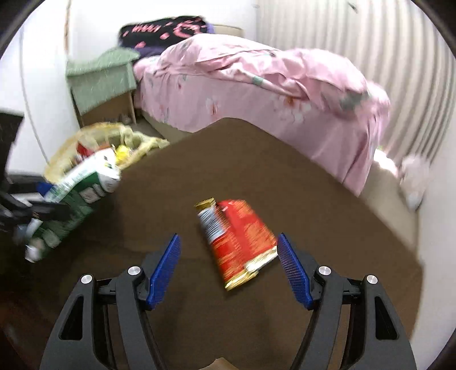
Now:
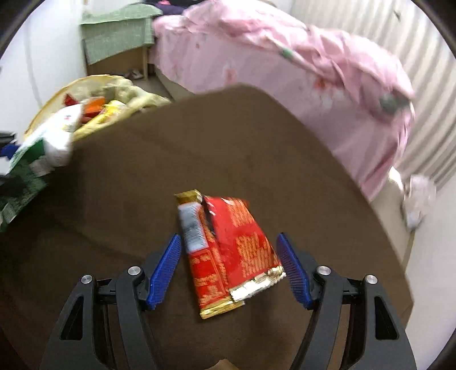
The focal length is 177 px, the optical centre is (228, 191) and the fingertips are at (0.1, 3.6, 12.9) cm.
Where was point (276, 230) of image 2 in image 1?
[277, 230]
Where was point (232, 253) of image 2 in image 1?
[242, 236]
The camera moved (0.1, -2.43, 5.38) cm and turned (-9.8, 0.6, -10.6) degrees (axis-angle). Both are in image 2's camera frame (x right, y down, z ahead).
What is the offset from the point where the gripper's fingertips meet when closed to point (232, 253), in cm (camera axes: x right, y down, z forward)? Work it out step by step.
Same point in image 1: (242, 236)
Lens distortion: small
Without the rotation = (242, 236) rotated by (9.8, -0.6, 10.6) degrees = (234, 207)
Disparity in y = 207 - 253 = -46 px
Pixels from centre = 207 - 191 = 16 px
Depth = (focal length × move down - pixels from centre × move ahead) / disparity = (177 × (-2.43) - 16 × 5.38) / (-46) = (-430.11 - 86.08) / (-46) = -516.19 / (-46) = 11.2 cm
Right of the camera ≈ 0.3 cm
Down from the camera ≈ 4.1 cm
Offset = (right, down, depth) - fingertips = (0.3, 4.1, 11.2) - (0.1, 3.6, 12.9) = (0.2, 0.5, -1.7) cm
Between the fingers? yes
